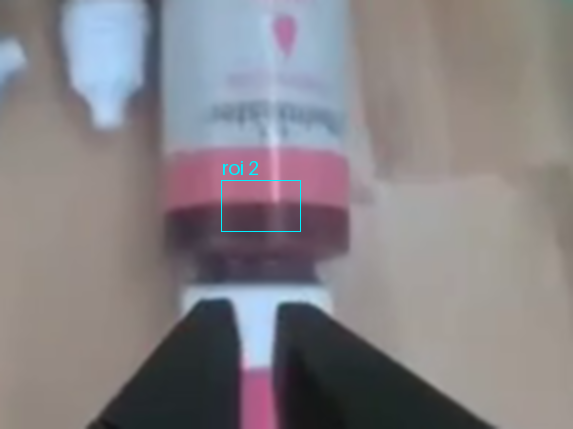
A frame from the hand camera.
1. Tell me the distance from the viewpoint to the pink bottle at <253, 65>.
about 16.8 centimeters
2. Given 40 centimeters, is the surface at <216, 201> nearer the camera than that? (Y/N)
Y
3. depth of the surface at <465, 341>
about 20.5 centimeters
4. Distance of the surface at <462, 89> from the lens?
about 21.3 centimeters
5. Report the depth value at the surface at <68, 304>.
about 18.8 centimeters
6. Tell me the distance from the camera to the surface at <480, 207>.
about 21.0 centimeters
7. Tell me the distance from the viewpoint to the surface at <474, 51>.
about 21.4 centimeters
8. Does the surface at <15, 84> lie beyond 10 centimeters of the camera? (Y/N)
Y
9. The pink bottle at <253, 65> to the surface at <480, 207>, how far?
about 6.7 centimeters
